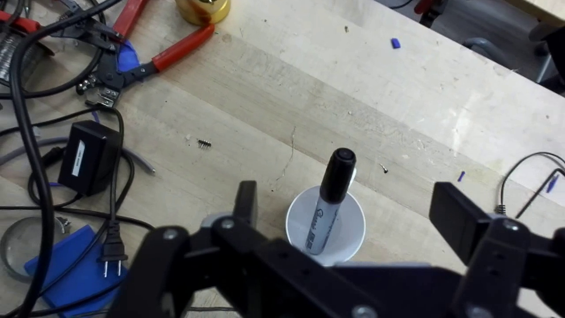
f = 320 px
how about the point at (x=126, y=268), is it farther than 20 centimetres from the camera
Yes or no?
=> Yes
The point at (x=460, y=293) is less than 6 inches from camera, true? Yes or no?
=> Yes
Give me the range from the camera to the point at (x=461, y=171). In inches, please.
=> 15.5
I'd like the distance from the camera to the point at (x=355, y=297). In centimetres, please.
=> 7.4
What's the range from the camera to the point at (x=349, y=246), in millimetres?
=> 306
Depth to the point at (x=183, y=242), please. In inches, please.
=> 4.1
